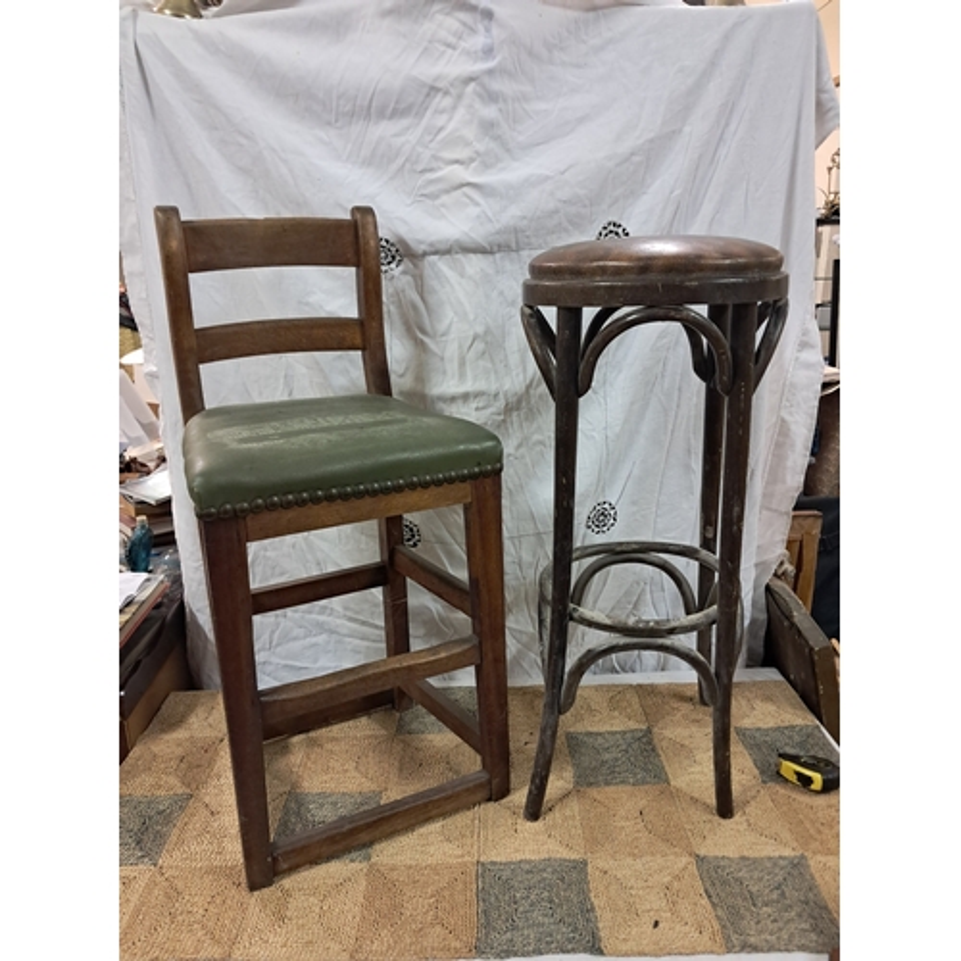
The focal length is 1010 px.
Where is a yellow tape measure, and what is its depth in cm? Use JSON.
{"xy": [810, 771], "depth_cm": 144.7}
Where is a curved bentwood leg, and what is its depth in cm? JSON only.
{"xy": [560, 550], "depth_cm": 130.7}
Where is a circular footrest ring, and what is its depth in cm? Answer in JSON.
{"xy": [635, 629], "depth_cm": 133.9}
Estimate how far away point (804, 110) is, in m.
1.588
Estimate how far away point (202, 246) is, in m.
1.423
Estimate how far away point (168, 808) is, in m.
1.461
